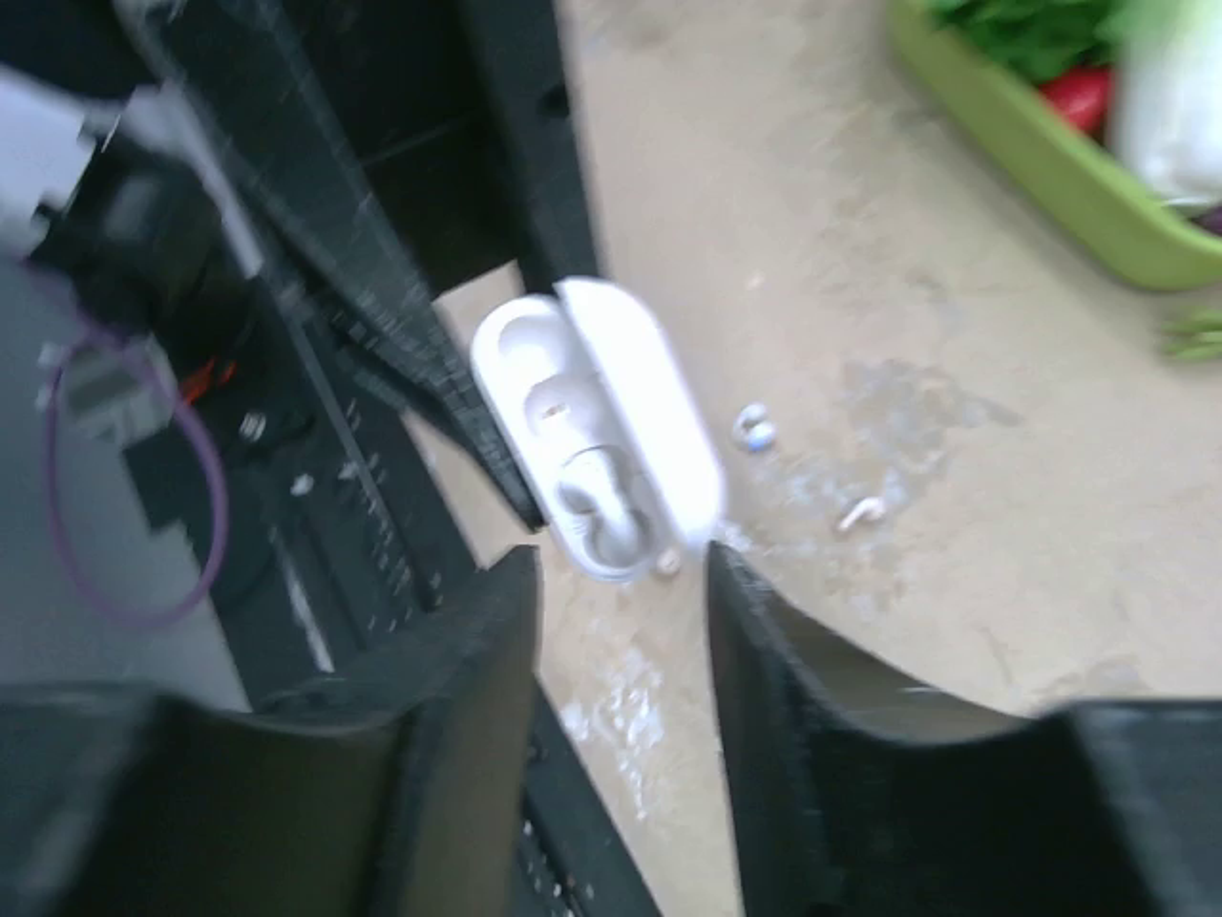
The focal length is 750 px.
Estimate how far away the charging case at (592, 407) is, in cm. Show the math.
True size ≈ 6.2 cm
Opposite edges: (544, 297), (658, 558)
Size in the image = √((658 - 544)² + (558 - 297)²) = 285 px
Distance = focal length · true size / size in the image = 750 · 6.2 / 285 = 16.3 cm
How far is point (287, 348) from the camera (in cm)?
49.4
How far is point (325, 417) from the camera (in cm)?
48.2
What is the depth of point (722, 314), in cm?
50.2
